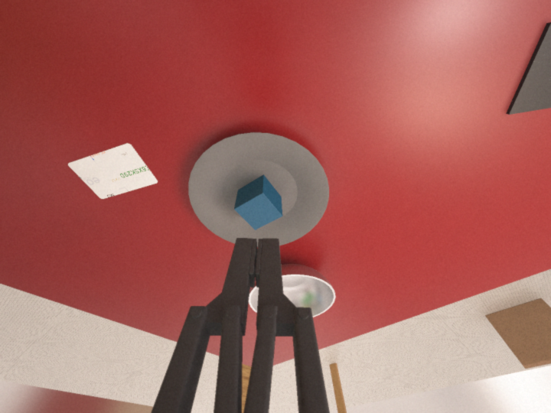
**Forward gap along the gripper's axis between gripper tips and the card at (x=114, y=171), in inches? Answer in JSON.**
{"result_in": 5.6}

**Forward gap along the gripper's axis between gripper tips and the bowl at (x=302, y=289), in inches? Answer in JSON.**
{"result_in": 5.6}

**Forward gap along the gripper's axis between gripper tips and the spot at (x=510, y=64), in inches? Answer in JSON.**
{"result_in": 6.1}

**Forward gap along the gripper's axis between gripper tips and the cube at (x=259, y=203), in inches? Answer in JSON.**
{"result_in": 4.1}

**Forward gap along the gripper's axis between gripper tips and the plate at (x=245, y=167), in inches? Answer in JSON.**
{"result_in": 5.7}

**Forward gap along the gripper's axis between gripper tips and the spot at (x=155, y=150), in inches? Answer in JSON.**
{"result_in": 5.7}

